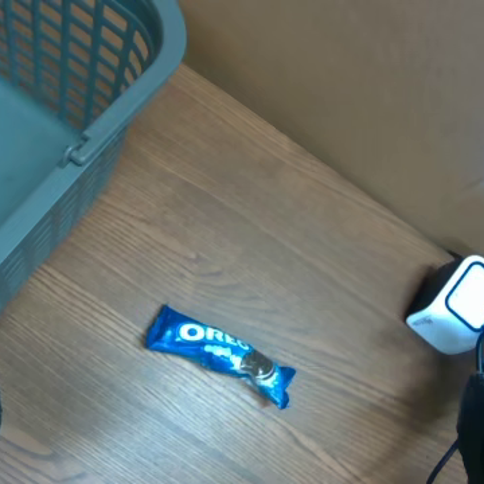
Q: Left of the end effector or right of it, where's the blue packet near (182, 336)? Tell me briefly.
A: Left, as far as I can tell.
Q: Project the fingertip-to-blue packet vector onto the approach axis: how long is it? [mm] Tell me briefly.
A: Around 344 millimeters forward.
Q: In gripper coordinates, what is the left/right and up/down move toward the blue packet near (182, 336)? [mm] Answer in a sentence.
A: It's 50 millimeters left and 252 millimeters down in the gripper's frame.
